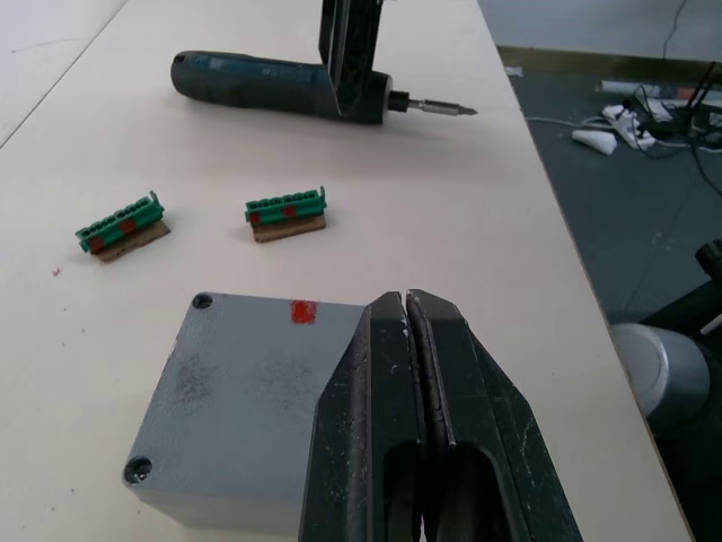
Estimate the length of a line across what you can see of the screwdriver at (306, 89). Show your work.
Real size ≈ 21.3 cm
Edges: (172, 71), (476, 112)
Size in pixels = √((476 - 172)² + (112 - 71)²) = 307 px
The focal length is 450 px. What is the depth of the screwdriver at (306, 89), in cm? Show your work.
Distance = focal length × real size / size in pixels = 450 × 21.3 / 307 = 31.2 cm
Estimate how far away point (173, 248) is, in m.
0.239
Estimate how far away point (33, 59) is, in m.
0.350
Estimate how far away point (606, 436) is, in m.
0.182
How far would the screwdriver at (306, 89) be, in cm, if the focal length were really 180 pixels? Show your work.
Distance = focal length × real size / size in pixels = 180 × 21.3 / 307 = 12.5 cm
